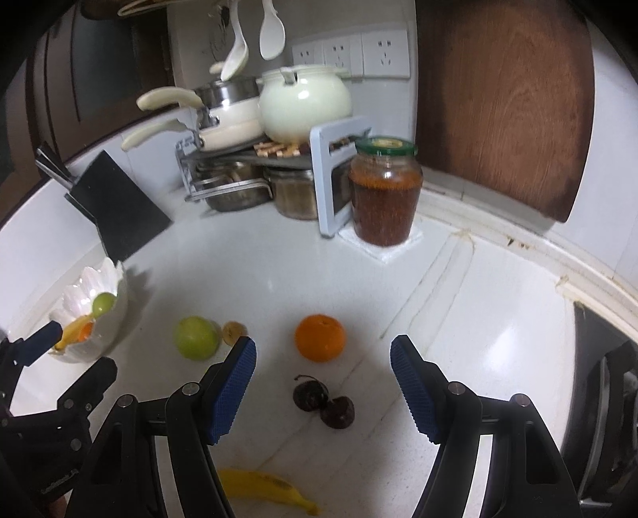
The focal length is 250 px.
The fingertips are 0.104 meters off the work surface.
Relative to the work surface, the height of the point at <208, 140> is 0.159 meters.
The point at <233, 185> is 0.068 meters above the work surface.
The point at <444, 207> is 0.028 meters above the work surface.
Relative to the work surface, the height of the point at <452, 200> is 0.044 meters.
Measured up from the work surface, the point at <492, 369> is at 0.000 meters.
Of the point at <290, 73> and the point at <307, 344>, the point at <307, 344> is lower.
